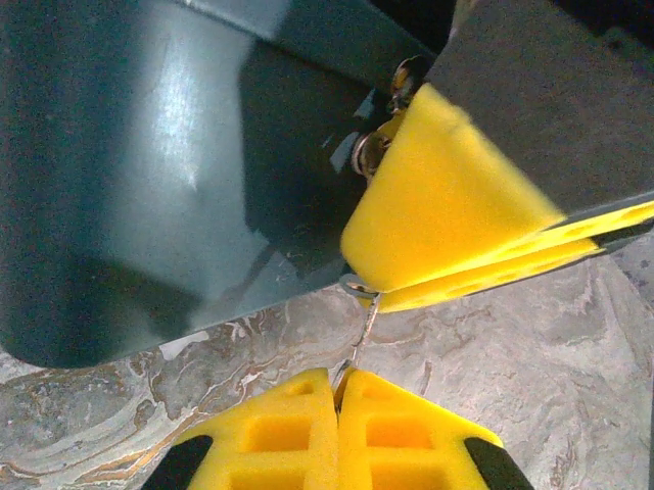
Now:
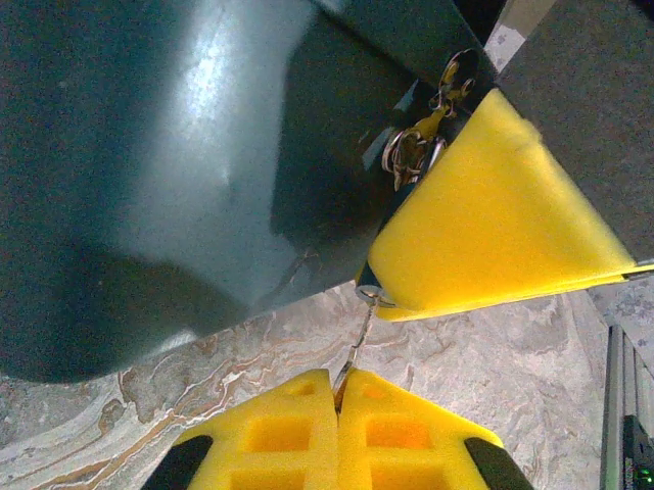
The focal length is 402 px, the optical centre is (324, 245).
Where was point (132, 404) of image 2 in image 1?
[161, 404]
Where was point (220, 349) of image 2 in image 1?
[238, 353]
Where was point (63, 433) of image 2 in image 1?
[105, 428]
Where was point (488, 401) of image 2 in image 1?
[515, 393]
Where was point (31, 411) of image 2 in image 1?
[78, 411]
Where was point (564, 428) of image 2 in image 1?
[604, 418]
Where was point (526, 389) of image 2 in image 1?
[558, 380]
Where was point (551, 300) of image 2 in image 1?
[585, 289]
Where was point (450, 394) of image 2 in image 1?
[471, 388]
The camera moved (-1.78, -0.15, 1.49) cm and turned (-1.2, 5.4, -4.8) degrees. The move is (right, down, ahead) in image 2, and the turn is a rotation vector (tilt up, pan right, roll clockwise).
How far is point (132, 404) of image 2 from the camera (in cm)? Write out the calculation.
In image 1: (161, 404)
Lens distortion: small
Without the rotation = (161, 404) rotated by (1.2, -5.4, 4.8) degrees = (103, 385)
Disparity in x = 103 - 132 = -29 px
Pixels from centre = 103 - 324 = -221 px
Depth = (focal length * move right - pixels from centre * move ahead) / disparity = (402 * (-1.78) - (-221) * 1.49) / (-29) = (-715.56 - (-329.29)) / (-29) = -386.27 / (-29) = 13.3 cm
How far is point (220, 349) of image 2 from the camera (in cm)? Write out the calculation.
In image 1: (238, 353)
Lens distortion: small
Without the rotation = (238, 353) rotated by (1.2, -5.4, 4.8) degrees = (189, 337)
Disparity in x = 189 - 220 = -31 px
Pixels from centre = 189 - 324 = -135 px
Depth = (focal length * move right - pixels from centre * move ahead) / disparity = (402 * (-1.78) - (-135) * 1.49) / (-31) = (-715.56 - (-201.15)) / (-31) = -514.41 / (-31) = 16.6 cm
